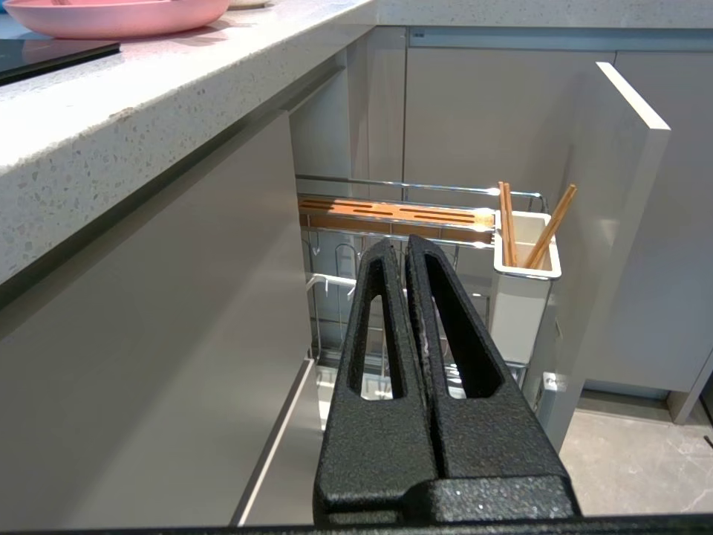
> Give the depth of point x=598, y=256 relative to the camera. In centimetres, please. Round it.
52
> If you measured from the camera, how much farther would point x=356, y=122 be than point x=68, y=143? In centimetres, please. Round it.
59
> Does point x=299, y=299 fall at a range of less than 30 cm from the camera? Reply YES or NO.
NO
